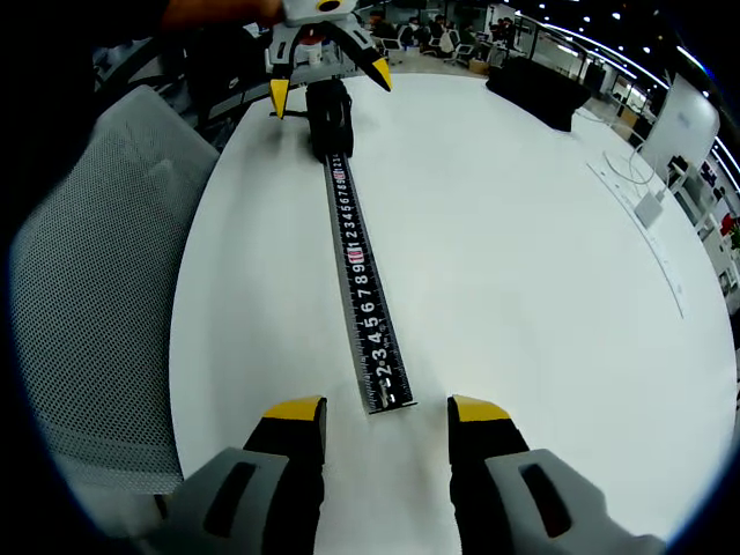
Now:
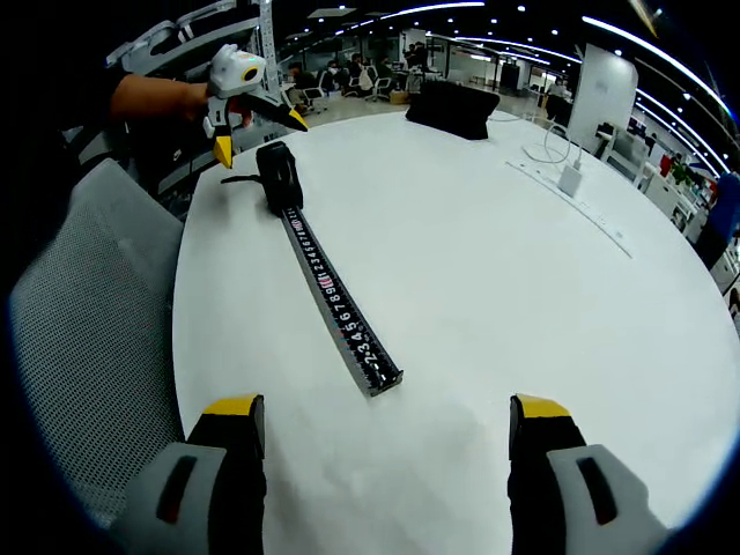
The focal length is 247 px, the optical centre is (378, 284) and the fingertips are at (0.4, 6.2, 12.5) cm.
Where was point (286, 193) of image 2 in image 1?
[334, 136]
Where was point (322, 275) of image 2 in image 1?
[352, 246]
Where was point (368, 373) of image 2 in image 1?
[375, 389]
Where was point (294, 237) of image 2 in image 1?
[332, 190]
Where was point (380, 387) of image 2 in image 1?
[385, 408]
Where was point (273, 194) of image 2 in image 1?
[319, 136]
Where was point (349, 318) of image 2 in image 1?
[372, 311]
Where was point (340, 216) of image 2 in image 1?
[392, 176]
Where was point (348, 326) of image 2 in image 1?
[368, 321]
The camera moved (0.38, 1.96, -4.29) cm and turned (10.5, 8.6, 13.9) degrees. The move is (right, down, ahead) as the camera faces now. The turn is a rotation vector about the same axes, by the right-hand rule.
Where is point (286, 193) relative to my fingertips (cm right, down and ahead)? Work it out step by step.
Same point in image 1: (334, 136)
Lens distortion: large, but it has little effect on this depth
Corrected for the turn = (334, 136) rotated by (-10.5, -8.6, -13.9) degrees = (272, 205)
Shift in x = 272 - 286 = -14 px
Pixels from centre = 272 - 378 = -106 px
Depth = (focal length * move right - pixels from centre * move ahead) / shift = (247 * 0.38 - (-106) * (-4.29)) / (-14) = (93.86 - 454.74) / (-14) = -360.88 / (-14) = 25.8 cm
Right of the camera ≈ -10.7 cm
Down from the camera ≈ -10.5 cm
Offset = (right, down, depth) - fingertips = (-10.7, -10.5, 25.8) - (0.4, 6.2, 12.5) = (-11.1, -16.7, 13.3) cm
Would closing now pinch that exact spot? no
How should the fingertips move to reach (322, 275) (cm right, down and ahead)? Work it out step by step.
Same point in image 1: (352, 246)
Lens distortion: small
Corrected for the turn = (352, 246) rotated by (-10.5, -8.6, -13.9) degrees = (311, 303)
Shift in y = 303 - 275 = 28 px
Pixels from centre = 303 - 284 = 19 px
Depth = (focal length * move down - pixels from centre * move ahead) / shift = (247 * 1.96 - 19 * (-4.29)) / 28 = (484.12 - (-81.51)) / 28 = 565.63 / 28 = 20.2 cm
Right of the camera = (x - centre x) * depth / focal length = (322 - 378) * 20.2 / 247 = -4.6 cm
Down from the camera = (y - centre y) * depth / focal length = (275 - 284) * 20.2 / 247 = -0.7 cm
Offset = (right, down, depth) - fingertips = (-4.6, -0.7, 20.2) - (0.4, 6.2, 12.5) = (-5.0, -6.9, 7.7) cm
Would closing now pinch that exact spot? no
